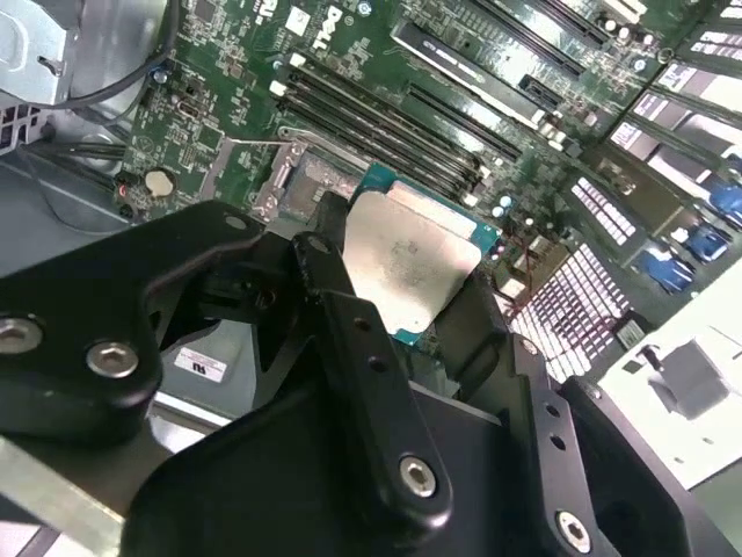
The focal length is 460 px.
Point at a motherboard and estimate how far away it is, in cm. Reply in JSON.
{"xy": [343, 86], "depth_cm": 30.0}
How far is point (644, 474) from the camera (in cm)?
9.1
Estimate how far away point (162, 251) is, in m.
0.084
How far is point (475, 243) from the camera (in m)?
0.140
